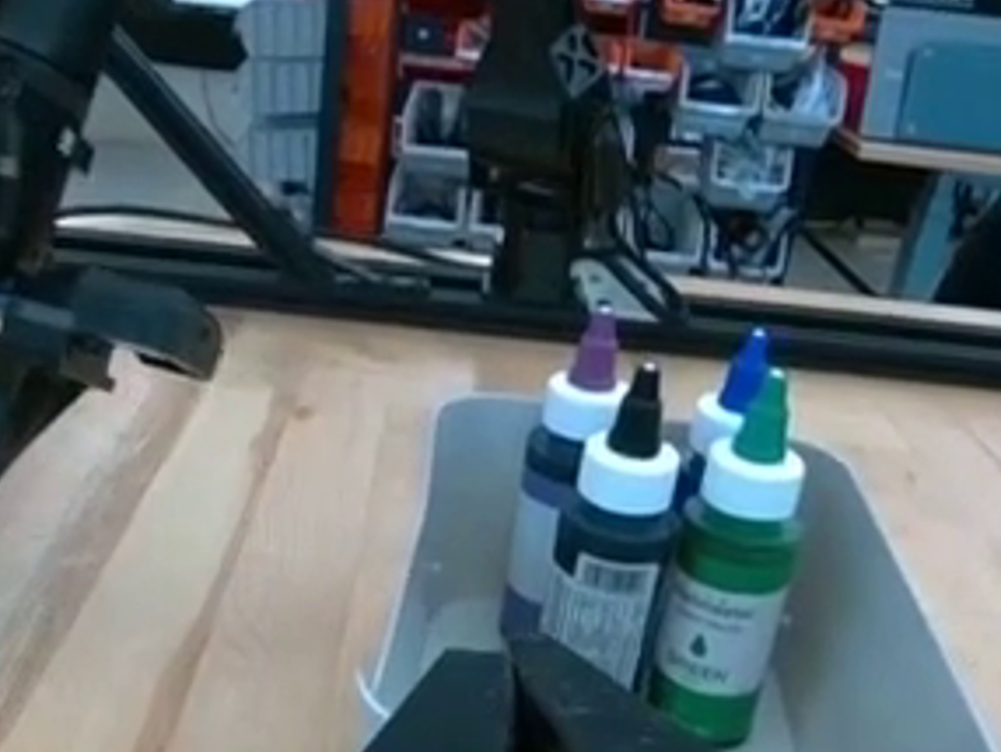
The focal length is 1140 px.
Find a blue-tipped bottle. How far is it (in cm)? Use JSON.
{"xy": [719, 410], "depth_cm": 35.6}
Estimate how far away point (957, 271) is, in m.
2.43
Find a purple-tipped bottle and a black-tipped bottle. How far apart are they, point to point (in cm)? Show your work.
Purple-tipped bottle: at (586, 389), depth ~ 35.7 cm
Black-tipped bottle: at (617, 529), depth ~ 32.3 cm
Offset across the image ~ 4.2 cm
Depth offset = 35.7 - 32.3 = 3.4 cm
Distance = sqrt(offset across the image**2 + depth offset**2) = sqrt(4.2**2 + 3.4**2) = 5.4 cm
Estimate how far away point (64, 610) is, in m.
0.40
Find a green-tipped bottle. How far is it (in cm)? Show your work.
Position in the image: (712, 648)
Opposite edges: (682, 540), (791, 568)
Size in the image = sqrt((791 - 682)**2 + (568 - 540)**2) = 113 px
Real size ~ 3.2 cm
Depth = focal length * real size / size in the image = 1140 * 3.2 / 113 = 32.3 cm
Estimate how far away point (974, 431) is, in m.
0.63
